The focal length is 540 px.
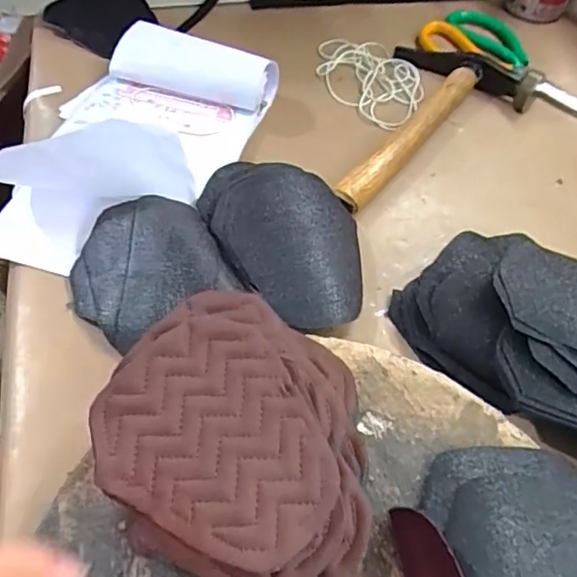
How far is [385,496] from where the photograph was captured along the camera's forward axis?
0.267 m

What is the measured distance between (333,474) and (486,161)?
0.311 meters

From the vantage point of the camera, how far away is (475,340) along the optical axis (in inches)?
11.92

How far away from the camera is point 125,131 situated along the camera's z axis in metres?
0.321

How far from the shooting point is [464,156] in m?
0.433

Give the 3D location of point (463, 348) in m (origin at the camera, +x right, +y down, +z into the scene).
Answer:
(0.099, 0.034, 0.306)

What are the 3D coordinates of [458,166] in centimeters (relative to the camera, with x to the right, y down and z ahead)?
(13.5, -9.7, 42.8)

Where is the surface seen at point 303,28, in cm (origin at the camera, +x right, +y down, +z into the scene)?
(1.5, -27.0, 55.8)

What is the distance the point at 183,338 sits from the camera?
245 millimetres

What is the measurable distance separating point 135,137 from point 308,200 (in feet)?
0.376

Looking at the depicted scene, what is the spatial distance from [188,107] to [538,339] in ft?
1.009

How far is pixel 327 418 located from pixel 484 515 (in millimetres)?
82

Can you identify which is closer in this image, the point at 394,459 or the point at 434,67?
the point at 394,459

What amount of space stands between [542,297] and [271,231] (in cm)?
16.1

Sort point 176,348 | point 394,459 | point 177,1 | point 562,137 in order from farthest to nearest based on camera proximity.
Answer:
point 177,1, point 562,137, point 394,459, point 176,348

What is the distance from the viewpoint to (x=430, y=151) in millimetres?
428

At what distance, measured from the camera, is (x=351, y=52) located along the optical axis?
1.618 ft

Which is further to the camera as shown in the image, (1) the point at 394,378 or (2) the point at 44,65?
(2) the point at 44,65

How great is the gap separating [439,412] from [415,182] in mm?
191

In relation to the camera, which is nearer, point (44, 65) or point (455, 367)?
point (455, 367)

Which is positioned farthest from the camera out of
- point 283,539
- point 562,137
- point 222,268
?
point 562,137

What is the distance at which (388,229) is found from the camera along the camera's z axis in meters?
0.391

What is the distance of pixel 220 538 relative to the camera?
21.2cm
